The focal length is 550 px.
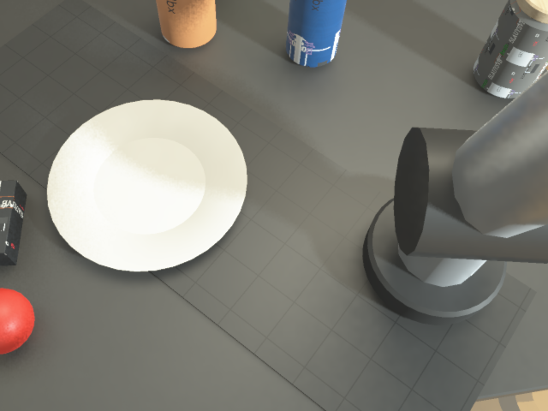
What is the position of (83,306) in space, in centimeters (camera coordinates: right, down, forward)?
(-18.8, 10.0, 54.1)

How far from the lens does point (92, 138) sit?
2.021 feet

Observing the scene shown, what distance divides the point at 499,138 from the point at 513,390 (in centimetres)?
30.6

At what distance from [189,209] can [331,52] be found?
267 mm

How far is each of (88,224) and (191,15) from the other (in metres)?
0.274

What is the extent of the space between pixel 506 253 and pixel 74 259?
407 millimetres

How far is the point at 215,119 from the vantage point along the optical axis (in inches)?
24.86

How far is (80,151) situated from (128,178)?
0.062 m

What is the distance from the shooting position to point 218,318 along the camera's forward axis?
0.540 meters

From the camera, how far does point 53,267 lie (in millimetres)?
558

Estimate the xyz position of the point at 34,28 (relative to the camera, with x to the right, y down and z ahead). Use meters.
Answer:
(-0.308, -0.227, 0.704)

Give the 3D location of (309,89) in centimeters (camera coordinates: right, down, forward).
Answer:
(4.3, -14.2, 68.1)

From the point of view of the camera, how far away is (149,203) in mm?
590

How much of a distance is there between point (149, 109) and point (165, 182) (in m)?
0.096

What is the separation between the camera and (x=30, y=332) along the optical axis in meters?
0.506

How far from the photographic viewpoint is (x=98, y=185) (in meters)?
0.597

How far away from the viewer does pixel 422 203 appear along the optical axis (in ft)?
1.354

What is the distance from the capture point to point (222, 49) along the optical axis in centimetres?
70.5
